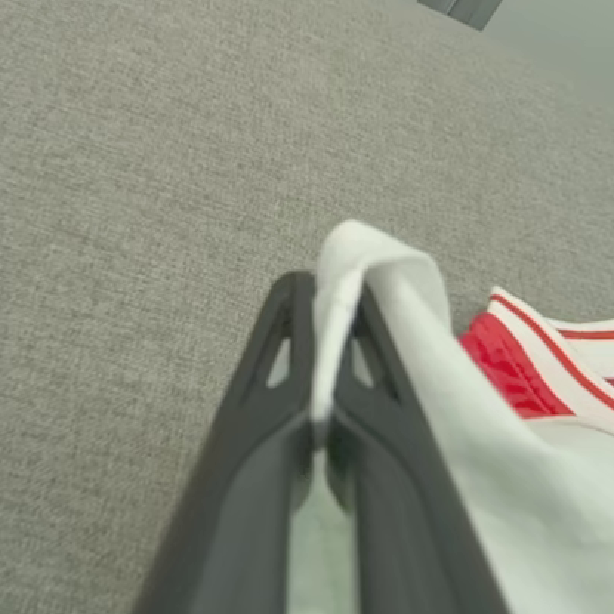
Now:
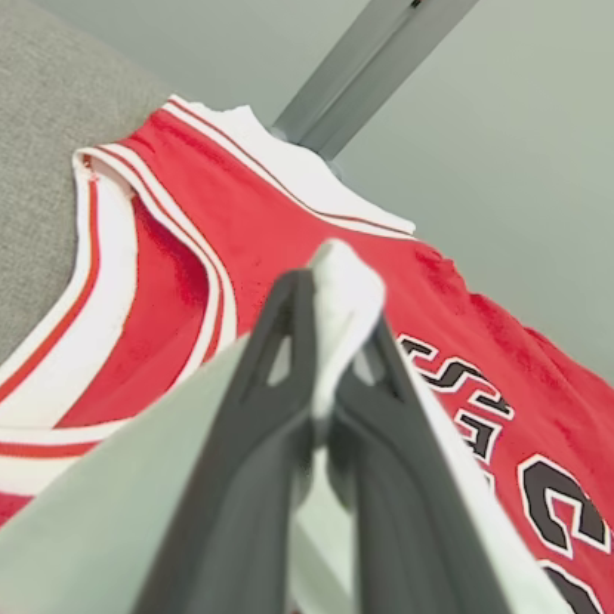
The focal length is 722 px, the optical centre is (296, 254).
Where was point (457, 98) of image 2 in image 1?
out of view
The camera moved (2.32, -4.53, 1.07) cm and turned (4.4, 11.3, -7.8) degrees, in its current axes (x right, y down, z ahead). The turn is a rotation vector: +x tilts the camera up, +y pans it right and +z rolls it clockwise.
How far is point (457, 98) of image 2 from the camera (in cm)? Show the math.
Match in image 1: out of view, so can't triangulate
Depth by eye ~ 70.7 cm
